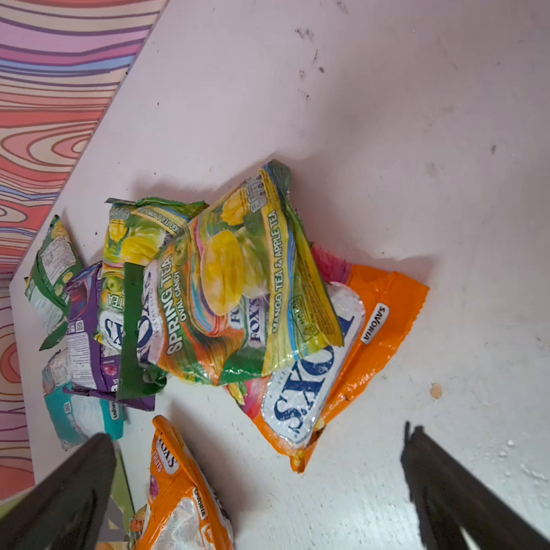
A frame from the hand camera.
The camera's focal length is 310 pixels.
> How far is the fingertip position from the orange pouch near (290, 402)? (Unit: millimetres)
96 millimetres
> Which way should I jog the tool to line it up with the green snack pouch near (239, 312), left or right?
Left
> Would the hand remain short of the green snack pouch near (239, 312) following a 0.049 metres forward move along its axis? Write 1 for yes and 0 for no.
1
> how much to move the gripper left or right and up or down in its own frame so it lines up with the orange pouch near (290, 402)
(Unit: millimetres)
Right: 20 millimetres / down: 60 millimetres
